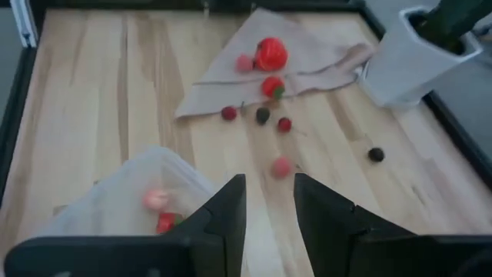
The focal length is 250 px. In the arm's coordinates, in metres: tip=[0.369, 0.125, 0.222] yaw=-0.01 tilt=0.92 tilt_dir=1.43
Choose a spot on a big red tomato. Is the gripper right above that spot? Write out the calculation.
Big red tomato: at (270, 53)
Where the gripper would land: (220, 252)
Error right in the image: about 0.067 m
Error up in the image: about 0.331 m
Image right, in the arm's axes = (cos(yaw), sin(yaw)) = (cos(-0.01), sin(-0.01)) = (1.000, -0.010)
Image up, in the arm's axes = (-sin(yaw), cos(yaw)) = (0.010, 1.000)
Move = error right * image right + error up * image up = 0.067 * (1.000, -0.010) + 0.331 * (0.010, 1.000) = (0.070, 0.330) m
New position = tip + move = (0.369, 0.125) + (0.070, 0.330) = (0.439, 0.455) m
Distance to move = sqrt(0.070^2 + 0.330^2) = 0.337 m
Lined up (within 0.02 m)? 0.337 >= 0.02, so no
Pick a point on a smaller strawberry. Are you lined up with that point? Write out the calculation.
Smaller strawberry: at (270, 87)
Where the gripper would land: (220, 252)
Error right in the image: about 0.069 m
Error up in the image: about 0.265 m
Image right, in the arm's axes = (cos(yaw), sin(yaw)) = (cos(-0.01), sin(-0.01)) = (1.000, -0.010)
Image up, in the arm's axes = (-sin(yaw), cos(yaw)) = (0.010, 1.000)
Move = error right * image right + error up * image up = 0.069 * (1.000, -0.010) + 0.265 * (0.010, 1.000) = (0.072, 0.264) m
New position = tip + move = (0.369, 0.125) + (0.072, 0.264) = (0.441, 0.389) m
Distance to move = sqrt(0.072^2 + 0.264^2) = 0.274 m
Lined up (within 0.02 m)? 0.274 >= 0.02, so no
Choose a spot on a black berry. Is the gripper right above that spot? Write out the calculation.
Black berry: at (262, 115)
Where the gripper would land: (220, 252)
Error right in the image: about 0.056 m
Error up in the image: about 0.211 m
Image right, in the arm's axes = (cos(yaw), sin(yaw)) = (cos(-0.01), sin(-0.01)) = (1.000, -0.010)
Image up, in the arm's axes = (-sin(yaw), cos(yaw)) = (0.010, 1.000)
Move = error right * image right + error up * image up = 0.056 * (1.000, -0.010) + 0.211 * (0.010, 1.000) = (0.058, 0.210) m
New position = tip + move = (0.369, 0.125) + (0.058, 0.210) = (0.427, 0.335) m
Distance to move = sqrt(0.058^2 + 0.210^2) = 0.218 m
Lined up (within 0.02 m)? 0.218 >= 0.02, so no
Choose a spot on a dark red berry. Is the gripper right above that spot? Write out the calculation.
Dark red berry: at (284, 124)
Where the gripper would land: (220, 252)
Error right in the image: about 0.094 m
Error up in the image: about 0.197 m
Image right, in the arm's axes = (cos(yaw), sin(yaw)) = (cos(-0.01), sin(-0.01)) = (1.000, -0.010)
Image up, in the arm's axes = (-sin(yaw), cos(yaw)) = (0.010, 1.000)
Move = error right * image right + error up * image up = 0.094 * (1.000, -0.010) + 0.197 * (0.010, 1.000) = (0.096, 0.196) m
New position = tip + move = (0.369, 0.125) + (0.096, 0.196) = (0.465, 0.321) m
Distance to move = sqrt(0.096^2 + 0.196^2) = 0.218 m
Lined up (within 0.02 m)? 0.218 >= 0.02, so no
